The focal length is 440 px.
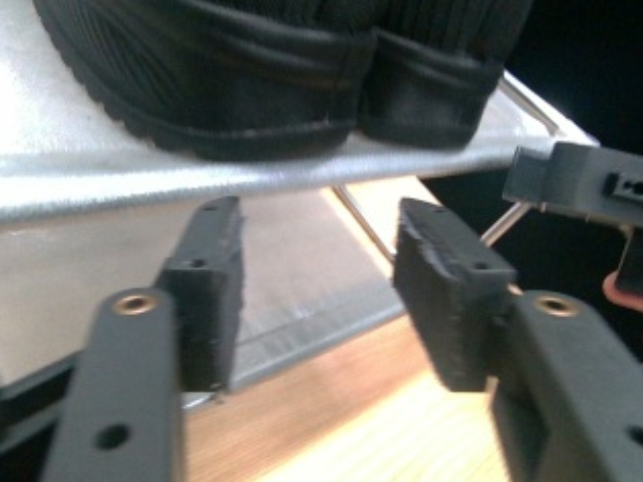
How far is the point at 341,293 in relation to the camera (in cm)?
39.3

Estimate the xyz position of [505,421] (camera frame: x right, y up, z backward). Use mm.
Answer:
(30, -29, -73)

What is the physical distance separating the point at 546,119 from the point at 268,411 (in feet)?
0.901

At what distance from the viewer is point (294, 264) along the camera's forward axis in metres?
0.390

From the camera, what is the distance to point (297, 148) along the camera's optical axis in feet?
0.445

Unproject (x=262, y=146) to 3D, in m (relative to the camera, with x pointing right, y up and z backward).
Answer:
(-0.017, 0.028, -0.128)

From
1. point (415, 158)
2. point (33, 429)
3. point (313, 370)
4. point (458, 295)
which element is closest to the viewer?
point (33, 429)

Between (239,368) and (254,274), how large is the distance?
0.277ft

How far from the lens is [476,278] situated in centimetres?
7.9

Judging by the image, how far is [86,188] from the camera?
9.7cm

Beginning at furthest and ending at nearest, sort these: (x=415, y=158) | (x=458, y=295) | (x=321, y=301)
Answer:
(x=321, y=301)
(x=415, y=158)
(x=458, y=295)

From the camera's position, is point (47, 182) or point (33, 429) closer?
point (33, 429)

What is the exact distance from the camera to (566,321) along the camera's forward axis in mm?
70

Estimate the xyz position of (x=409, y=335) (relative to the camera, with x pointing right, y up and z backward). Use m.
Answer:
(0.078, -0.085, -0.402)

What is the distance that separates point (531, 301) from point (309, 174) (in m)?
0.083

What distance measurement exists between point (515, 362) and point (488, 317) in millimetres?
10

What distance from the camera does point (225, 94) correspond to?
0.384 feet

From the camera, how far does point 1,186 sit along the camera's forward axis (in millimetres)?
88

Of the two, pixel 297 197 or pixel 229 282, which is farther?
pixel 297 197

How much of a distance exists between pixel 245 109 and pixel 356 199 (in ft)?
1.238

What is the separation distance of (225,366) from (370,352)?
29.5 cm

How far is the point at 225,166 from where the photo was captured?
12.6 cm
